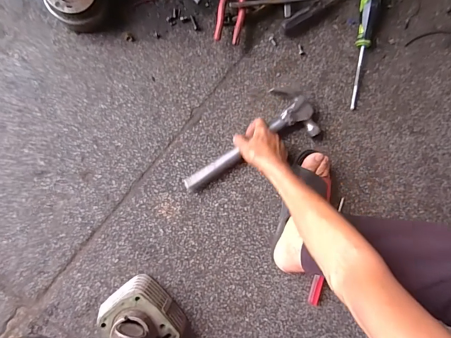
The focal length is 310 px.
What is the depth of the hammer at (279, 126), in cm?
60.2
